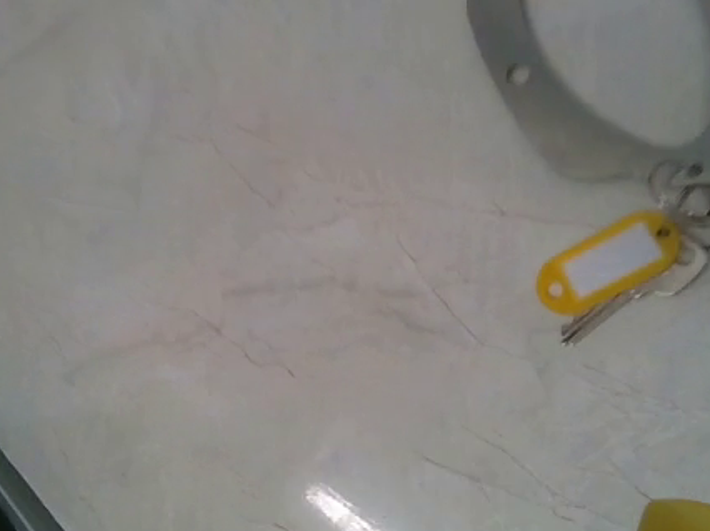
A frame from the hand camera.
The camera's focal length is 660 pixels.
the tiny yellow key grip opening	2.1 centimeters
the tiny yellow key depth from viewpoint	22.0 centimeters
